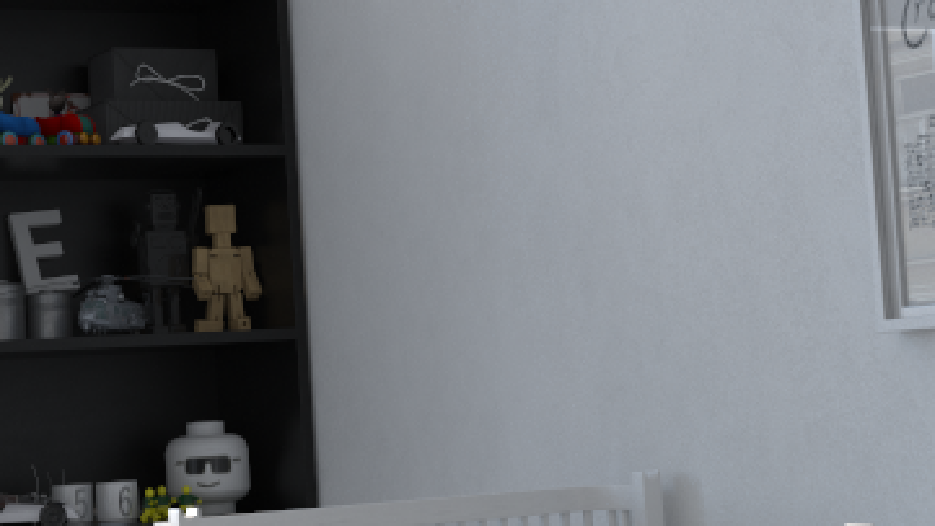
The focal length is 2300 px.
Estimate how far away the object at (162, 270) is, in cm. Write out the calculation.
Edge pixels: (168, 192), (162, 333)
True size ≈ 24.1 cm
Apparent size = √((168 - 162)² + (333 - 192)²) = 141 px
Depth = focal length · true size / apparent size = 2300 · 24.1 / 141 = 393.1 cm
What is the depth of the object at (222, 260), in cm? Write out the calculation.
Edge pixels: (221, 204), (226, 330)
True size ≈ 21.5 cm
Apparent size = √((226 - 221)² + (330 - 204)²) = 126 px
Depth = focal length · true size / apparent size = 2300 · 21.5 / 126 = 392.5 cm
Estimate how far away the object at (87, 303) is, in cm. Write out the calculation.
Edge pixels: (0, 312), (182, 308)
True size ≈ 31.8 cm
Apparent size = √((182 - 0)² + (312 - 308)²) = 182 px
Depth = focal length · true size / apparent size = 2300 · 31.8 / 182 = 401.9 cm
